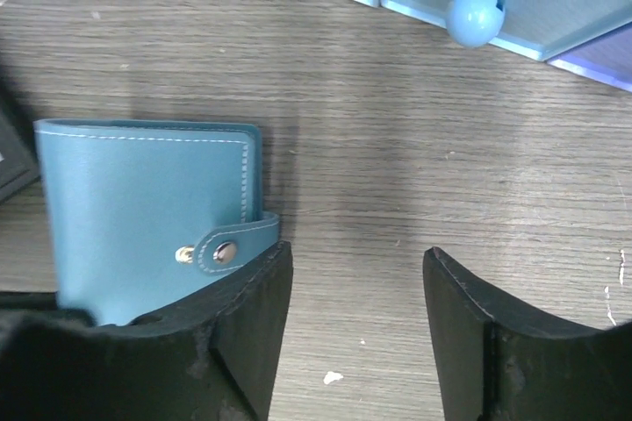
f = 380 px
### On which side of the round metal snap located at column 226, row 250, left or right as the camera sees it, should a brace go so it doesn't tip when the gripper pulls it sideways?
Right

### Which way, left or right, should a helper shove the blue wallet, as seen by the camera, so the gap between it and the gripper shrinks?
Right

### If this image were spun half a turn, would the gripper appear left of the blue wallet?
Yes

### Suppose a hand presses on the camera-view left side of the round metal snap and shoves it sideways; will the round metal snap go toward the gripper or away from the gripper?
Toward the gripper

